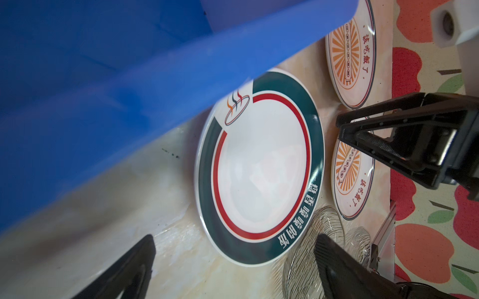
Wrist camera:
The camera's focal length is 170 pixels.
Quick one: is the white dark-rimmed plate at [258, 167] leftward of the tool tip? Reply YES or NO.
NO.

how far do the fingers have to go forward to get to the white dark-rimmed plate at [258, 167]
Use millimetres.
91

